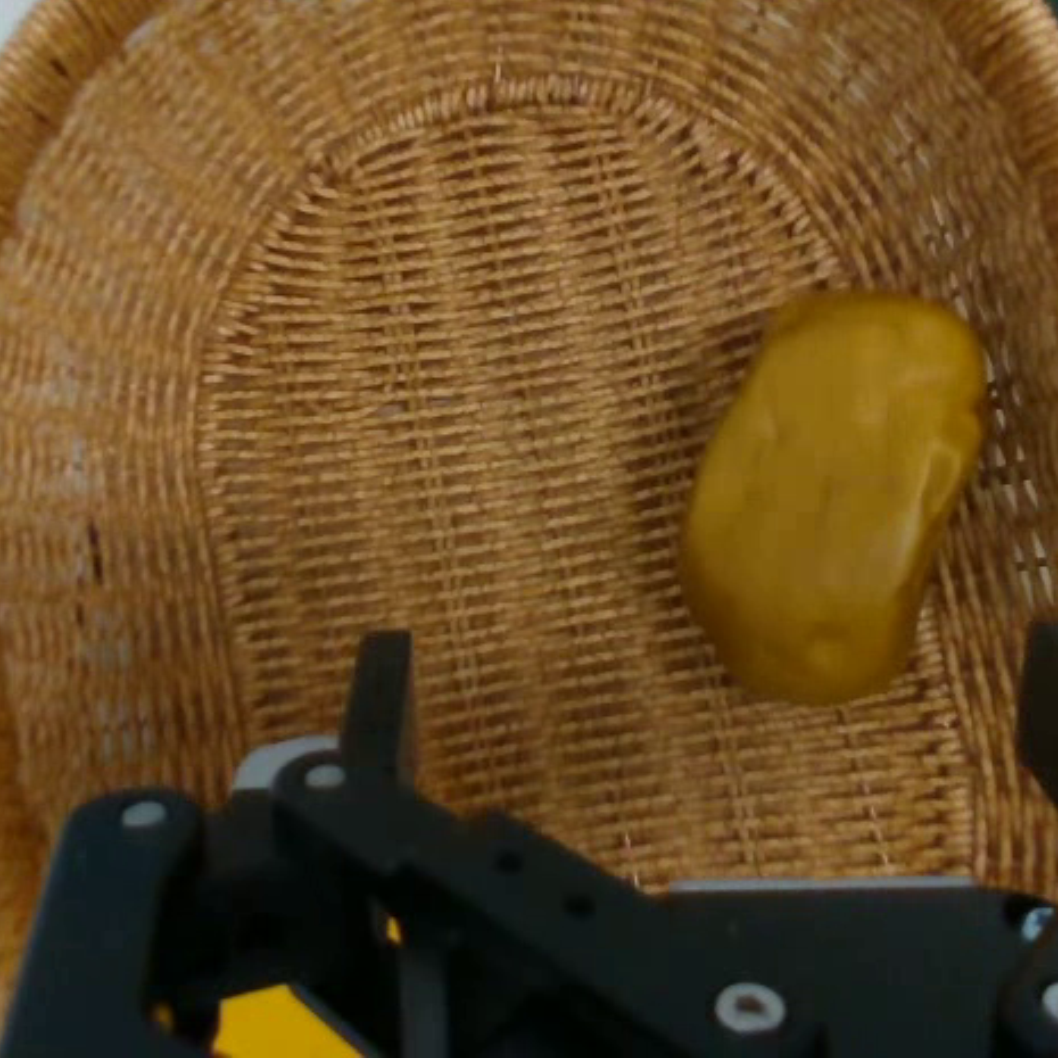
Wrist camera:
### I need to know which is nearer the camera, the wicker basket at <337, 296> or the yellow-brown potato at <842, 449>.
yellow-brown potato

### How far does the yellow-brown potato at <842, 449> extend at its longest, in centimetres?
9

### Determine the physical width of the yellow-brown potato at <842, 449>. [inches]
2

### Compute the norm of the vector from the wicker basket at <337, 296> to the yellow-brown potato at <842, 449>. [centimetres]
14

